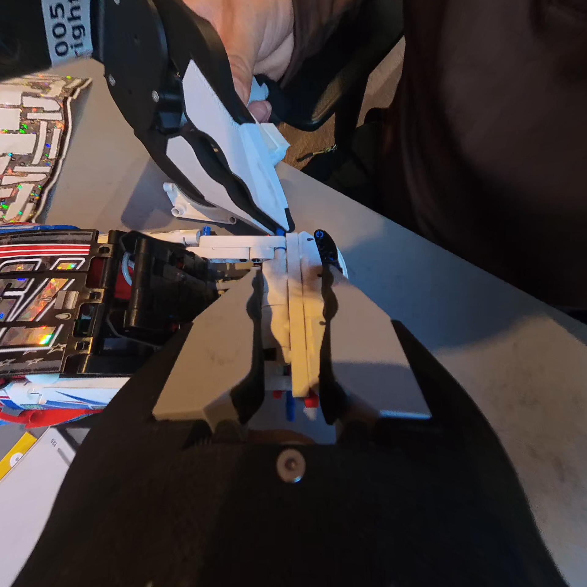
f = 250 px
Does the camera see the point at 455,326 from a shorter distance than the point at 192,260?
no

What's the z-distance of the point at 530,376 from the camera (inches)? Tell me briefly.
Looks like 6.9 inches.

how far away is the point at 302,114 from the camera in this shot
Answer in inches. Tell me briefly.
Somewhere near 10.2 inches.

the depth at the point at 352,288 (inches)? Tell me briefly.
Roughly 4.4 inches.

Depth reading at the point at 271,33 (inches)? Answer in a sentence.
Its depth is about 7.0 inches.

